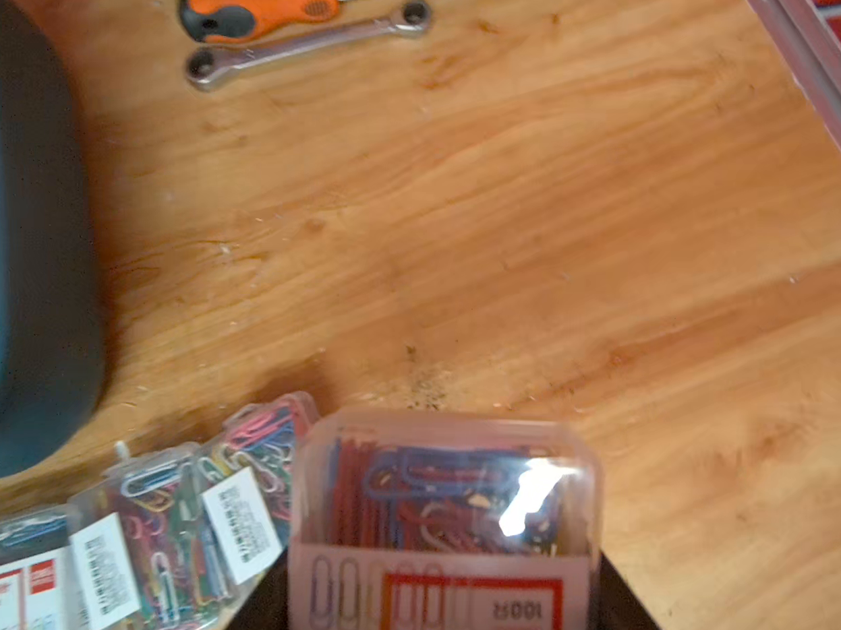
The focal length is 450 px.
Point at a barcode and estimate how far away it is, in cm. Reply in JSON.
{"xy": [111, 591], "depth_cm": 17.7}
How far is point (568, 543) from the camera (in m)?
0.063
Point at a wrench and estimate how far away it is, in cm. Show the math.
Position in the image: (214, 64)
Endpoints: (185, 74), (431, 10)
Apparent span = √((431 − 185)² + (74 − 10)²) = 254 px
Actual span ≈ 14.1 cm
Depth = focal length × actual span / apparent span = 450 × 14.1 / 254 = 25.0 cm
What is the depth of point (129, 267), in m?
0.233
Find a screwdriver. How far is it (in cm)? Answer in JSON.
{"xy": [228, 13], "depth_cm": 23.9}
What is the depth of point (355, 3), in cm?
26.0
